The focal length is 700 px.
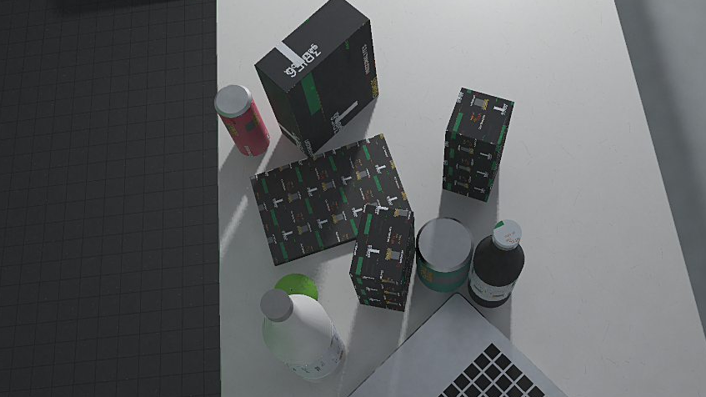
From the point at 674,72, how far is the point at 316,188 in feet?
1.815

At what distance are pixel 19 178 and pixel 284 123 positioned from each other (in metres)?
1.430

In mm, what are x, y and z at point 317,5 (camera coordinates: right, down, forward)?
(-60, -323, 1180)

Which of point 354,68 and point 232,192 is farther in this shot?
point 232,192

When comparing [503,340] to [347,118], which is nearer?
[503,340]

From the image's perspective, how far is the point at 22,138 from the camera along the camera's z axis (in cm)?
218.4

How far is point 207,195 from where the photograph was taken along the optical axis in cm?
205.2

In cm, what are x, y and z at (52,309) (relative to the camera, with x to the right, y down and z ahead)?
(-84.3, 30.9, 196.7)

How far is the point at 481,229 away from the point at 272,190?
31.1 cm

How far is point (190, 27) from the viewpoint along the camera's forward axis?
2281mm

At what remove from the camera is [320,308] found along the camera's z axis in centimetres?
79.1

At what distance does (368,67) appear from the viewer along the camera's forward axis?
1.016 meters

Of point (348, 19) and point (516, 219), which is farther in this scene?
point (516, 219)

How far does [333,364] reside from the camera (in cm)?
88.9

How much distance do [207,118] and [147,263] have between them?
0.477 metres

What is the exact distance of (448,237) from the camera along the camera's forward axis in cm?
89.3

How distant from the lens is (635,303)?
949mm

